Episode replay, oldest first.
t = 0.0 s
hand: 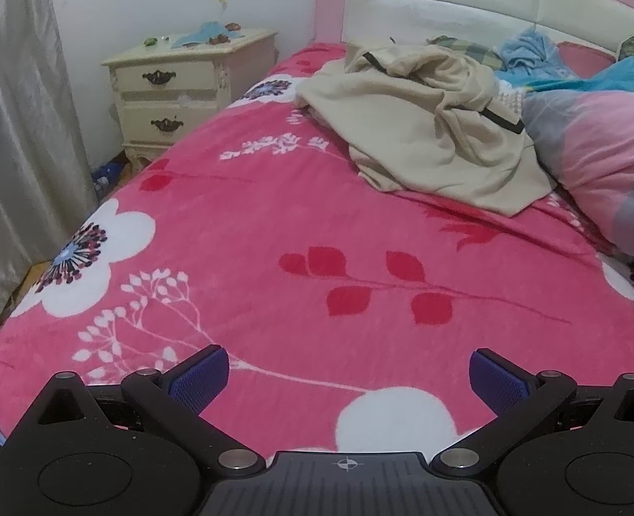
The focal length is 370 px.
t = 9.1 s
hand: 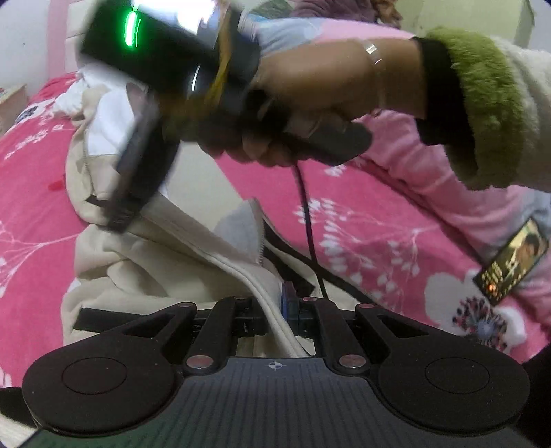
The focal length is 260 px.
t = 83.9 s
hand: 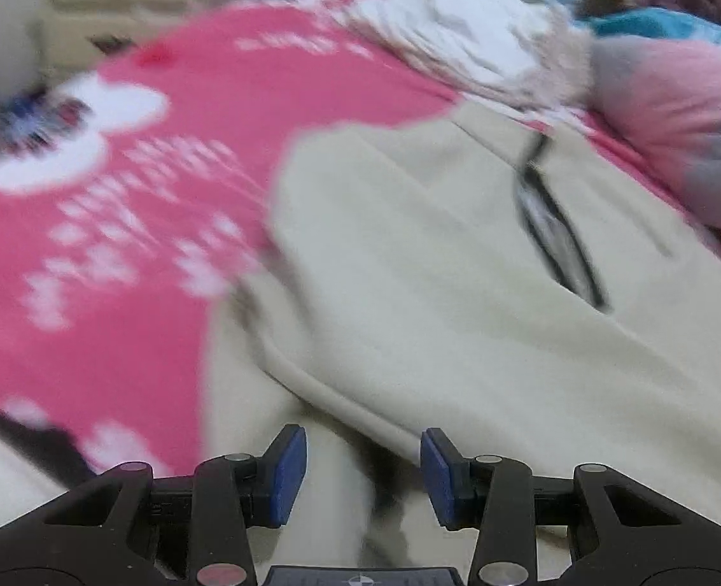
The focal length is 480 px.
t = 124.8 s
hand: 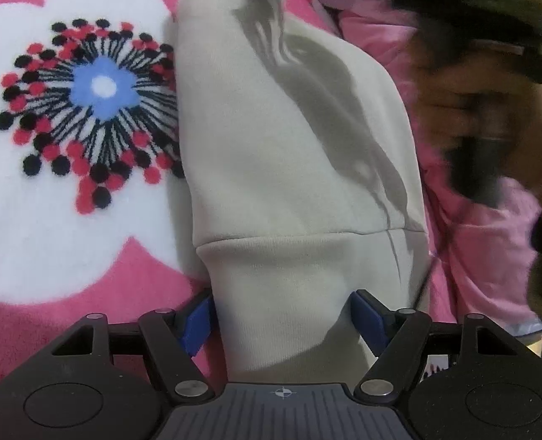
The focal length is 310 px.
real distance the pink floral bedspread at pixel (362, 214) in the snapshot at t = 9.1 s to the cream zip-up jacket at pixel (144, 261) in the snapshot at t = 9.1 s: 31cm
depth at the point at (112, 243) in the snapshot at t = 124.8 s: 13cm
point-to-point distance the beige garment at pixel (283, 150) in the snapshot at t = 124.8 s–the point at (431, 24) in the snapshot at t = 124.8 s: 11cm
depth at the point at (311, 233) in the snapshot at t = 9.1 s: 33cm
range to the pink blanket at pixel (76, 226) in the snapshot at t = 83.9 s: 26cm
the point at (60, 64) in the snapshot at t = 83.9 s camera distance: 109cm
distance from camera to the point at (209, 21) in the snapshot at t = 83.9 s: 55cm
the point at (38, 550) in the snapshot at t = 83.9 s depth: 6cm
